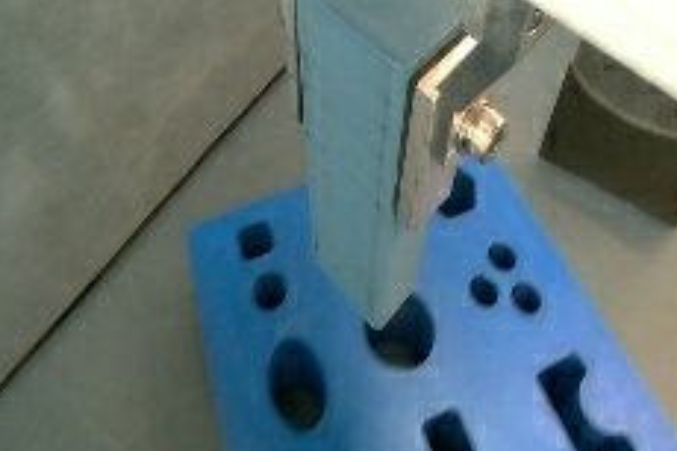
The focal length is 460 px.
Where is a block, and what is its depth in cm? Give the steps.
Location: (490, 446)
Endpoints: (222, 436), (626, 359)
Size in the image = √((626 − 222)² + (436 − 359)²) = 411 px
Real size ≈ 23.5 cm
Distance from the camera = focal length × real size ÷ size in the image = 460 × 23.5 ÷ 411 = 26.3 cm
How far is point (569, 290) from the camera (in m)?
0.293
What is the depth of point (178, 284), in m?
0.354
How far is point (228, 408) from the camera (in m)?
0.254
